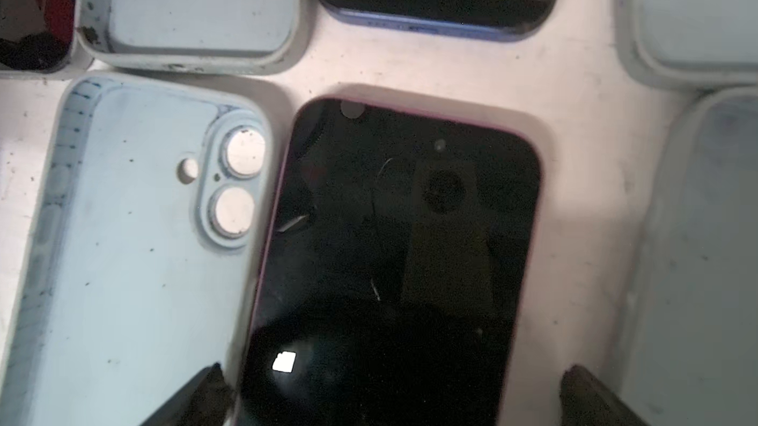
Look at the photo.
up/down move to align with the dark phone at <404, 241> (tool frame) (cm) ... 3 up
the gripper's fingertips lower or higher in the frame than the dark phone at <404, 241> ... lower
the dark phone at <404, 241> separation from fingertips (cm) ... 3
